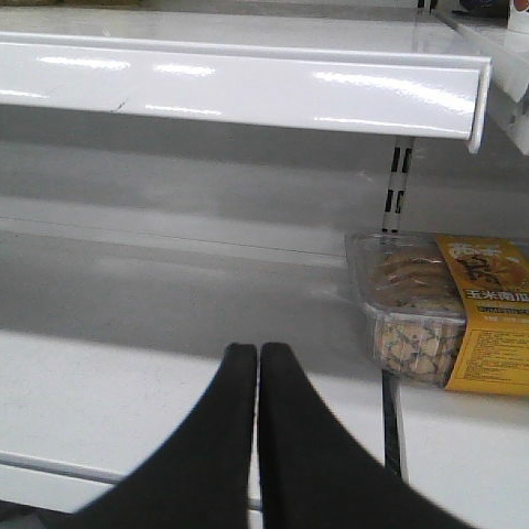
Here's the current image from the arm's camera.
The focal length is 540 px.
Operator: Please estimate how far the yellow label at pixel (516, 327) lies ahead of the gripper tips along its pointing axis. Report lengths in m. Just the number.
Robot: 0.264
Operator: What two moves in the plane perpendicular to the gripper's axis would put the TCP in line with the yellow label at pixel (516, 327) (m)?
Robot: right 0.199, down 0.139
